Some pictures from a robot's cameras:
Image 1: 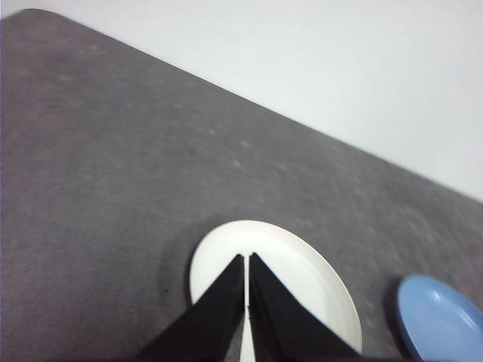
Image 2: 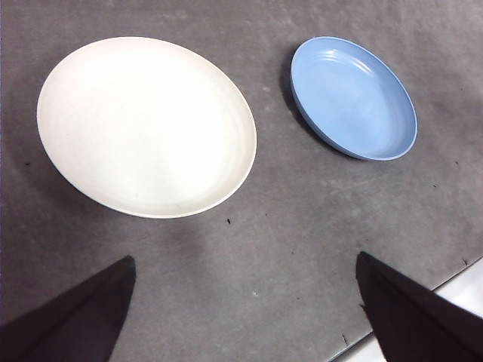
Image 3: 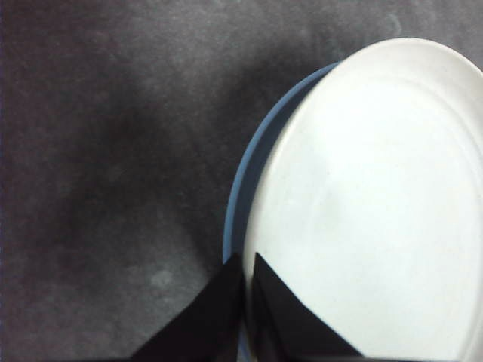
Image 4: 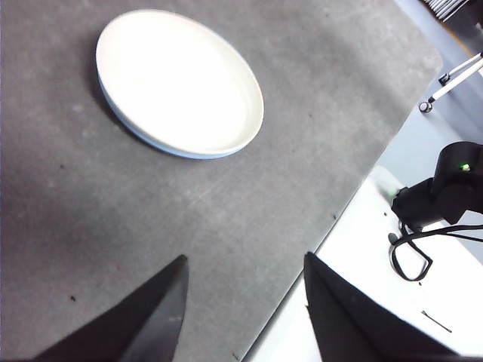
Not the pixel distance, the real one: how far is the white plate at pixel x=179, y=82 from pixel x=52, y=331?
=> ~29.9 cm
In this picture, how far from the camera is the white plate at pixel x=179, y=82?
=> ~43.1 cm
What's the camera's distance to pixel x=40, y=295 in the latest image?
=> ~28.0 cm
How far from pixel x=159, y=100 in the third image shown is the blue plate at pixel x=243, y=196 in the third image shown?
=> ~6.9 cm
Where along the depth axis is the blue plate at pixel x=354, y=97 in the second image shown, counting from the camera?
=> ~49.1 cm
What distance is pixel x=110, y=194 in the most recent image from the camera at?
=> ~33.9 cm
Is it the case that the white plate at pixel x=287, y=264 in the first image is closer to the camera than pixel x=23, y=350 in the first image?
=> no
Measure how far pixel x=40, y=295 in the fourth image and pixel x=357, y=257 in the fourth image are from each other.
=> ~35.9 cm
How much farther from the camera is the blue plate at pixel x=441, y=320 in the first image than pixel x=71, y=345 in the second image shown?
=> 40.5 cm
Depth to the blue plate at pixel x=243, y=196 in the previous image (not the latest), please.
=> ~13.3 cm
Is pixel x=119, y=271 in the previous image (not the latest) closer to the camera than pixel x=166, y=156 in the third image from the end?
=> yes
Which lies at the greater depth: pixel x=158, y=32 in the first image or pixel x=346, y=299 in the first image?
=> pixel x=158, y=32 in the first image
